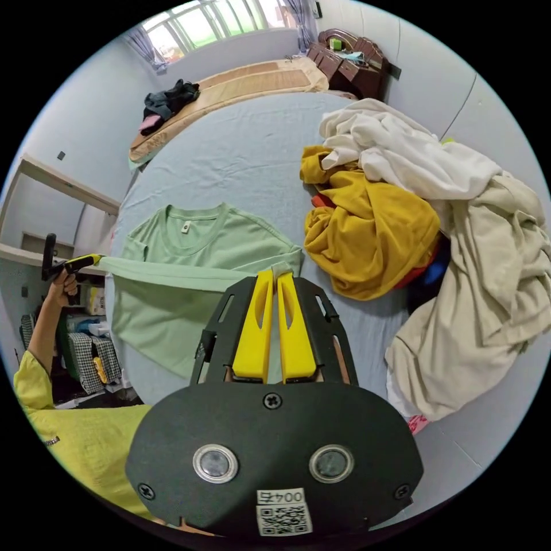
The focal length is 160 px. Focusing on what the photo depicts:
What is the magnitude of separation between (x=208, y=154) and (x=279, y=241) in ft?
1.530

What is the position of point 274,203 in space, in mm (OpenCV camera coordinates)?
(-6, -199, 390)

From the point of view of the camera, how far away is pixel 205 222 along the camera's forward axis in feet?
1.371

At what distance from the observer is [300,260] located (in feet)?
1.211

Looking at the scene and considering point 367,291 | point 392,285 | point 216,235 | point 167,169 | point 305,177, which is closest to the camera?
point 392,285

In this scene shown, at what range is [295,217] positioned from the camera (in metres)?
0.380

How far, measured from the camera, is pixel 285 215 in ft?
1.259

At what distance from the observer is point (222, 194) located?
415mm

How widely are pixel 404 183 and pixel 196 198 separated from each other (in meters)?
0.542

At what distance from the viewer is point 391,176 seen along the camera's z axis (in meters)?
0.198

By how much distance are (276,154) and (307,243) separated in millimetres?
338

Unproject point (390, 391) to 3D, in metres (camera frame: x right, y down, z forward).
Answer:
(0.300, 0.293, 0.293)

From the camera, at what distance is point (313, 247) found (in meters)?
0.294

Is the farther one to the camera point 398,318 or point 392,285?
point 398,318

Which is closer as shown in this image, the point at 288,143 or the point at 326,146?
the point at 326,146

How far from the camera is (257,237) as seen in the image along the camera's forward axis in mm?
379

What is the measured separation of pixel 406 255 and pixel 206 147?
719 mm

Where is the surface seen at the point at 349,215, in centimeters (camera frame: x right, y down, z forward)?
(13.2, -11.6, 25.8)

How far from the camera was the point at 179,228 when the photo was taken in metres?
0.434

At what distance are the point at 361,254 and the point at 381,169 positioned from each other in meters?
0.162

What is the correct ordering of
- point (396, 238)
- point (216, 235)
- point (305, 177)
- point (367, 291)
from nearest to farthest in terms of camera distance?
point (396, 238), point (367, 291), point (305, 177), point (216, 235)

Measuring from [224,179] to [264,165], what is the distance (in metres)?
0.128
